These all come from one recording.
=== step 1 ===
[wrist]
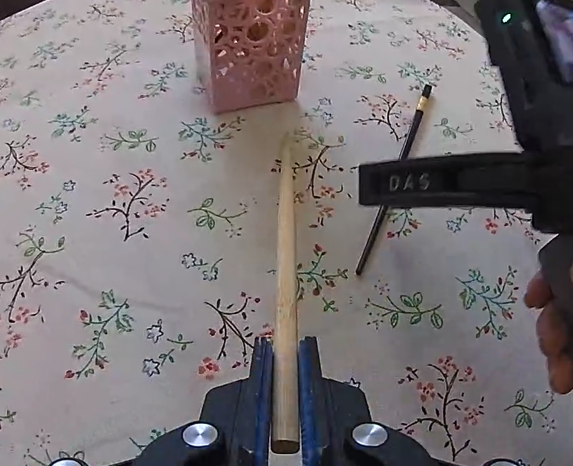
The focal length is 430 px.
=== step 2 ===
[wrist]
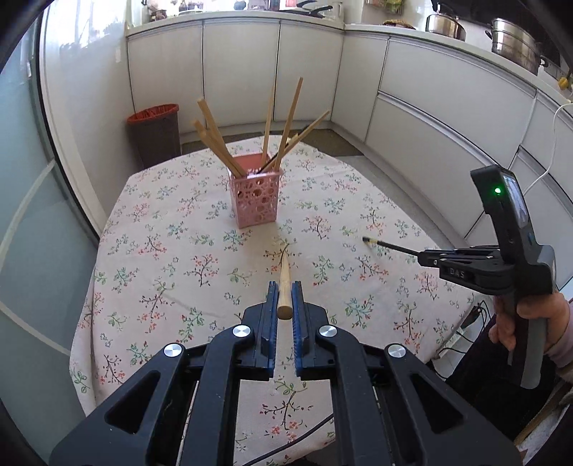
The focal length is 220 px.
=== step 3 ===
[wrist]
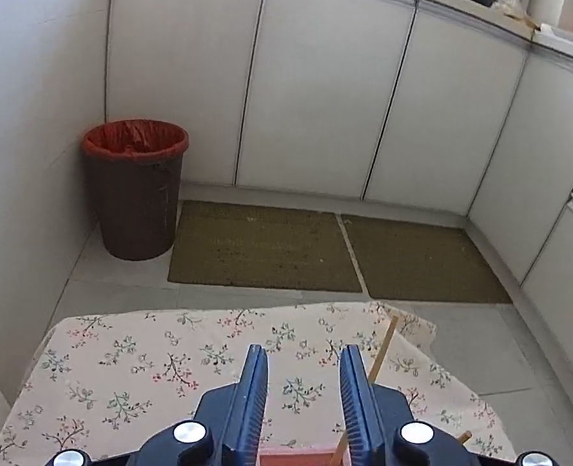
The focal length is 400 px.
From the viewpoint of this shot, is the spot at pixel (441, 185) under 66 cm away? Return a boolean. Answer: False
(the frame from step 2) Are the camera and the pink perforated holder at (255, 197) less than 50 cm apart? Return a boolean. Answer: True
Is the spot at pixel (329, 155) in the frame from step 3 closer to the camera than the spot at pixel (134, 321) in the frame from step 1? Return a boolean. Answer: False
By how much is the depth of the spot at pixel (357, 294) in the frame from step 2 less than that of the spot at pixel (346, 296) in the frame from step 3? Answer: 69.5 cm.
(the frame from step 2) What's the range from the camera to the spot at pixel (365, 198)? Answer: 45.3 cm.
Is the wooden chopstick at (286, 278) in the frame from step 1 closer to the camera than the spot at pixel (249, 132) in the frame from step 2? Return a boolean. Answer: True
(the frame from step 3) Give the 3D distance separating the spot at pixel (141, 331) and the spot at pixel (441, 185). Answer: 108.5 cm.
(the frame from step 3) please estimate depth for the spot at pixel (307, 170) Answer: 118.8 cm.
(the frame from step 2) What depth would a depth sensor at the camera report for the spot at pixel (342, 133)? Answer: 132.9 cm.
